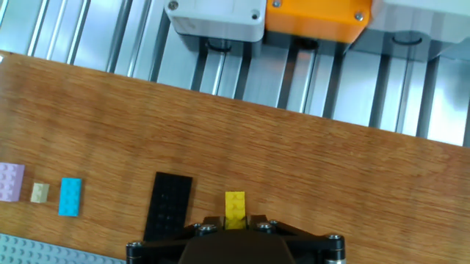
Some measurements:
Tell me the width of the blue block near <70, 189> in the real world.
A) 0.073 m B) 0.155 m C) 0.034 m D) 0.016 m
D

